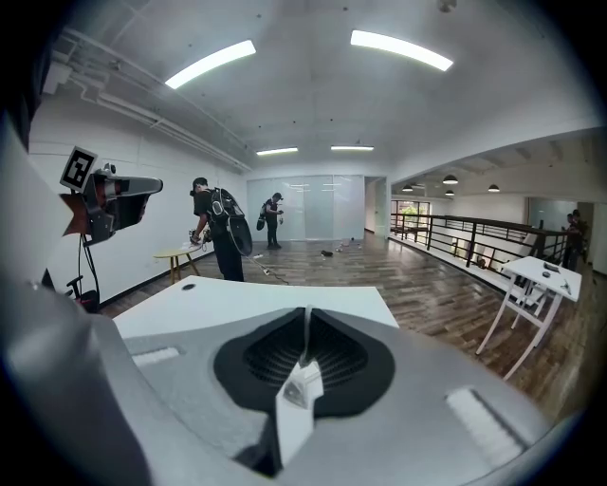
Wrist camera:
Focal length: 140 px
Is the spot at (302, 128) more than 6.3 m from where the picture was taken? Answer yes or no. no
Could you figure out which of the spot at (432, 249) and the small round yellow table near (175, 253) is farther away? the spot at (432, 249)
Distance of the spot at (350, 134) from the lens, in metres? about 3.6 m
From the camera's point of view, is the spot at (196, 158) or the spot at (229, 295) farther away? the spot at (196, 158)
